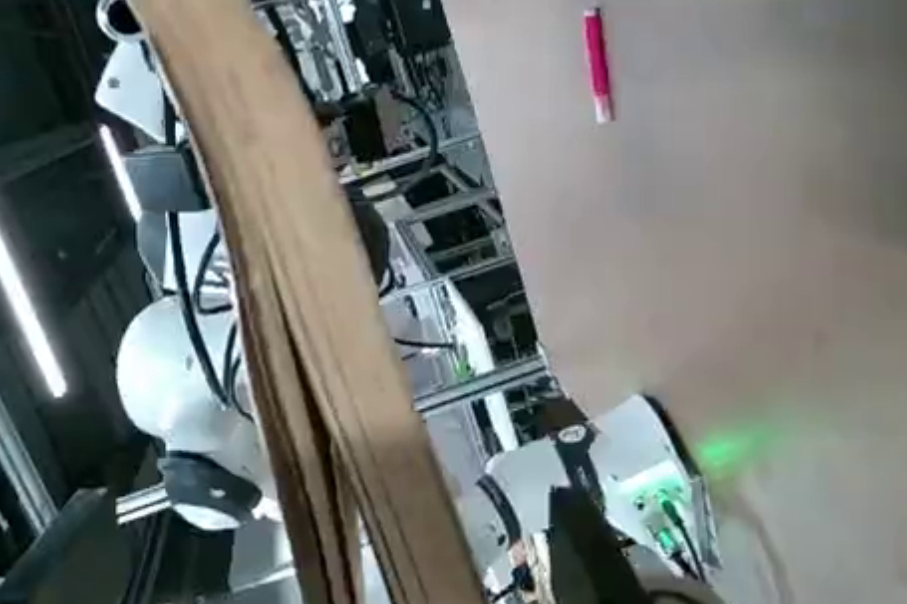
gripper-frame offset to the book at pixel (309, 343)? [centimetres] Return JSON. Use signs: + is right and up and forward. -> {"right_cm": -0.3, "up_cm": 3.8, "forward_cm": -2.3}
